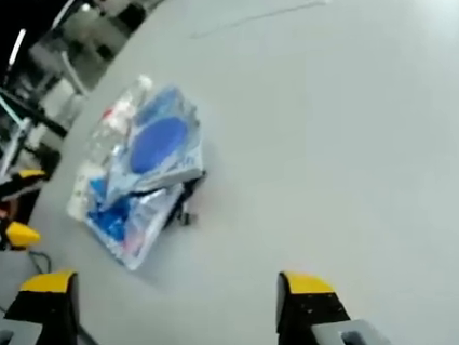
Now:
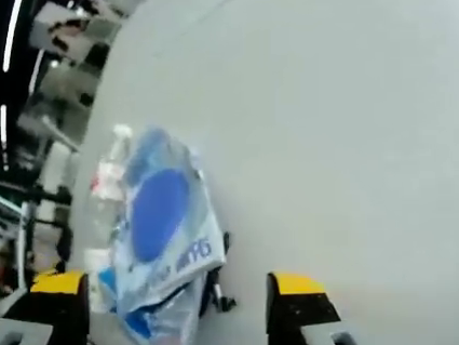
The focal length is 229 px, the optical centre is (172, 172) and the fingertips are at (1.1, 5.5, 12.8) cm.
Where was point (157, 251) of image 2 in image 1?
[149, 166]
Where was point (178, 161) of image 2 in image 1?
[184, 115]
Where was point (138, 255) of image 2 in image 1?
[133, 168]
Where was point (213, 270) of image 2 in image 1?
[189, 183]
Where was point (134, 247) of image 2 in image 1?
[131, 162]
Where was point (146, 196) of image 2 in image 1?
[149, 132]
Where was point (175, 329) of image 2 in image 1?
[146, 222]
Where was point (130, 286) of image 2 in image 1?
[120, 185]
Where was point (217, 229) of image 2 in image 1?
[200, 158]
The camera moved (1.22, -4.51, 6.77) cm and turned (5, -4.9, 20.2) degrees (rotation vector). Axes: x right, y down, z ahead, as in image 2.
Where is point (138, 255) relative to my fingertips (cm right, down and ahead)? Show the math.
Same point in image 1: (133, 168)
Lens distortion: too large to triangulate
Depth by eye ≈ 19.3 cm
Right of the camera ≈ -3.0 cm
Down from the camera ≈ 7.4 cm
From the fingertips = (right, down, depth) - fingertips = (-3.0, 7.4, 19.3) - (1.1, 5.5, 12.8) = (-4.1, 1.9, 6.5) cm
Would the fingertips close on that exact spot? no
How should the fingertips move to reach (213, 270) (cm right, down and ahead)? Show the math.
Same point in image 1: (189, 183)
Lens distortion: too large to triangulate
Depth by eye ≈ 16.5 cm
Right of the camera ≈ 3.2 cm
Down from the camera ≈ 7.7 cm
From the fingertips = (right, down, depth) - fingertips = (3.2, 7.7, 16.5) - (1.1, 5.5, 12.8) = (2.1, 2.2, 3.7) cm
Would the fingertips close on that exact spot? no
